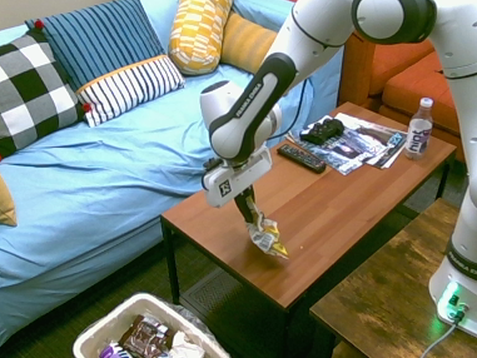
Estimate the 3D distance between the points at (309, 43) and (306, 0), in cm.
7.0
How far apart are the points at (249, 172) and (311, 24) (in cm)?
43.2
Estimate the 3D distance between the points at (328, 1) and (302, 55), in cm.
10.3
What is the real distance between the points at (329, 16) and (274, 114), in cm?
26.9
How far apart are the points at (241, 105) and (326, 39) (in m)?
0.197
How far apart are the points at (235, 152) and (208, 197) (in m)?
0.185
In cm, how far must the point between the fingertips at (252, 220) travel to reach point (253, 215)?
1.9
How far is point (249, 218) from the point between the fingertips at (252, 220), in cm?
2.1
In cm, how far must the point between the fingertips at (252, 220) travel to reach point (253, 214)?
2.2
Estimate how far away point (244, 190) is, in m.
1.164
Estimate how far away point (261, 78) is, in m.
0.885
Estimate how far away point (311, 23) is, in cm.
82.9
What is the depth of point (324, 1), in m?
0.804
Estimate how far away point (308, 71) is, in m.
0.885
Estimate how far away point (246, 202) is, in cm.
117.2
